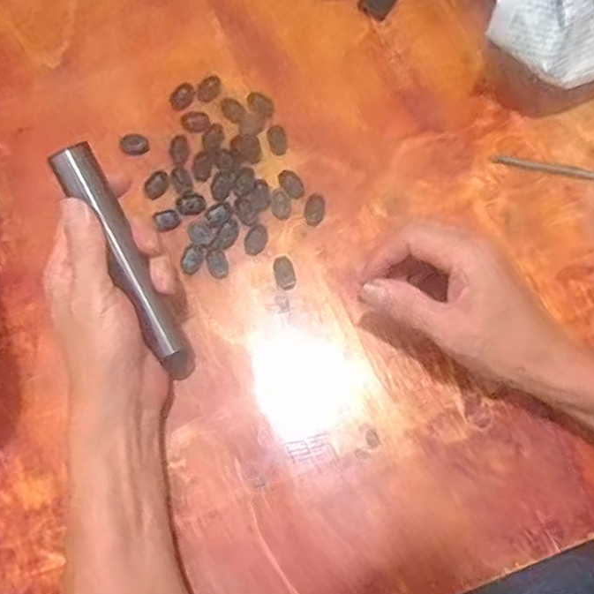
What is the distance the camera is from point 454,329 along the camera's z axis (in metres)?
0.362

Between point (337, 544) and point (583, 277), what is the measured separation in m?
0.249

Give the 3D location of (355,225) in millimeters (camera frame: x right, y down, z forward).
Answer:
(41, -51, 448)

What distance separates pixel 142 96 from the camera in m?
0.475

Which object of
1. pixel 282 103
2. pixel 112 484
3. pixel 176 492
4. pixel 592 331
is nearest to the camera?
pixel 112 484

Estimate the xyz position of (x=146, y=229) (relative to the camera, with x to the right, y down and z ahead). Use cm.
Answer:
(-9.3, -4.1, 38.1)

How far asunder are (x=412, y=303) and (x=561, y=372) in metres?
0.095

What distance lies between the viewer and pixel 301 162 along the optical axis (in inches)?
18.08

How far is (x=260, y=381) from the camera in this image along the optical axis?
0.415 m

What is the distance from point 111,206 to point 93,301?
6.5 cm

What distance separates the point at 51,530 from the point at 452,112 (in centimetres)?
40.6

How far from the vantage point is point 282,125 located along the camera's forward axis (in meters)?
0.469

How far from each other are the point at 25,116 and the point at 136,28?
113 mm

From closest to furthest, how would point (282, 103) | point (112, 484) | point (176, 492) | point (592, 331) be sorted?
point (112, 484) → point (176, 492) → point (592, 331) → point (282, 103)

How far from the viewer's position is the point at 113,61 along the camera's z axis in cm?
48.7

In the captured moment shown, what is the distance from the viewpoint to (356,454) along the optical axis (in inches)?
15.77

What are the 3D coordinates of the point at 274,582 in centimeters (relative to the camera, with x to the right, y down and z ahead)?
(-1.4, 17.4, 37.7)

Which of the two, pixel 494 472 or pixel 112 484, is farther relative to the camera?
pixel 494 472

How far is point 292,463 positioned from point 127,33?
357 mm

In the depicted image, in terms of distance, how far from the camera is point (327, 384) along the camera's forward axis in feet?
1.359

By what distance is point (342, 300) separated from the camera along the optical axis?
0.432m

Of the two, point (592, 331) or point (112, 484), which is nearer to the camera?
point (112, 484)
